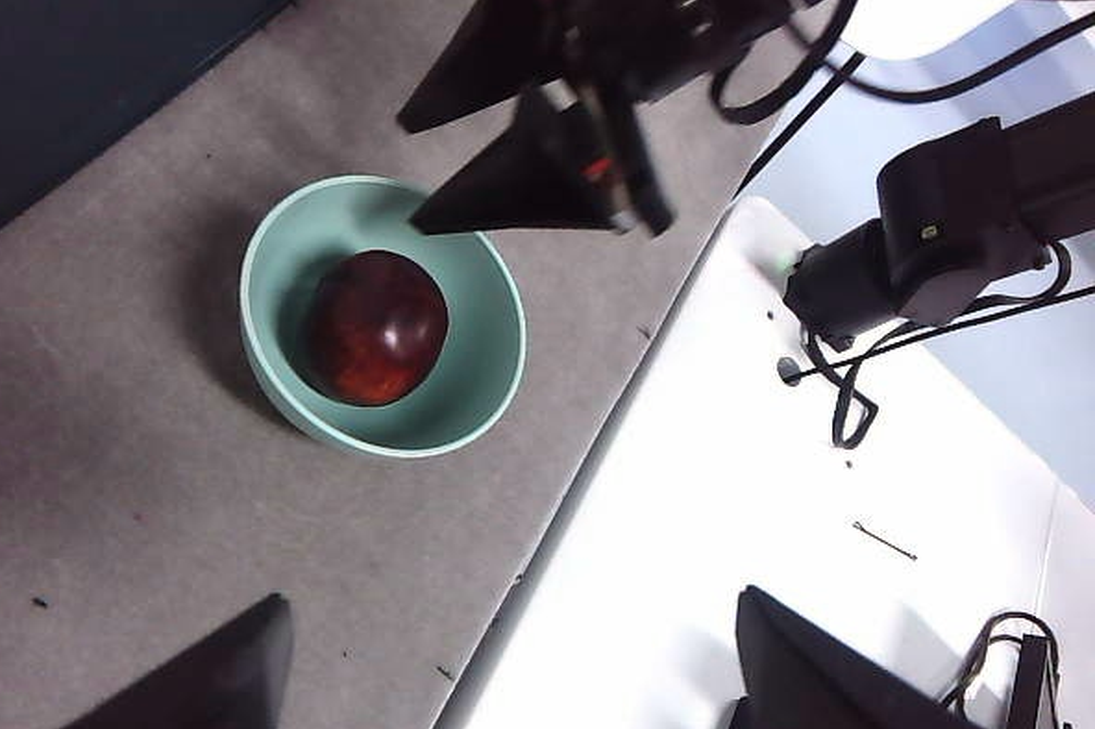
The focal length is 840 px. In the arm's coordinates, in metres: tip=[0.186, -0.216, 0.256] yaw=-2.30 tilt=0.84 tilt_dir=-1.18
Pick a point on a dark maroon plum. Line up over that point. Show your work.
Dark maroon plum: pixel (378, 317)
Going straight down, the gripper lands at: (252, 701)
Gap right in the picture ≈ 0.024 m
Gap up in the picture ≈ 0.142 m
Picture right, in the arm's axes = (cos(yaw), sin(yaw)) = (cos(-2.30), sin(-2.30)) = (-0.666, -0.746)
Picture up, in the arm's axes = (-sin(yaw), cos(yaw)) = (0.746, -0.666)
Move = gap right × picture right + gap up × picture up = 0.024 × (-0.666, -0.746) + 0.142 × (0.746, -0.666) = (0.090, -0.112) m
Target = tip + move = (0.186, -0.216) + (0.090, -0.112) = (0.276, -0.328) m
Distance to move = √(0.090² + (-0.112)²) = 0.144 m
Lined up to begin with (within 0.02 m)? 0.144 ≥ 0.02, so no
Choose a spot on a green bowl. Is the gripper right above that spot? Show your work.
Green bowl: pixel (337, 217)
Going straight down, the gripper lands at: (252, 701)
Gap right in the picture ≈ 0.007 m
Gap up in the picture ≈ 0.196 m
Picture right, in the arm's axes = (cos(yaw), sin(yaw)) = (cos(-2.30), sin(-2.30)) = (-0.666, -0.746)
Picture up, in the arm's axes = (-sin(yaw), cos(yaw)) = (0.746, -0.666)
Move = gap right × picture right + gap up × picture up = 0.007 × (-0.666, -0.746) + 0.196 × (0.746, -0.666) = (0.142, -0.136) m
Target = tip + move = (0.186, -0.216) + (0.142, -0.136) = (0.328, -0.352) m
Distance to move = √(0.142² + (-0.136)²) = 0.197 m
Lined up (within 0.02 m)? 0.197 ≥ 0.02, so no
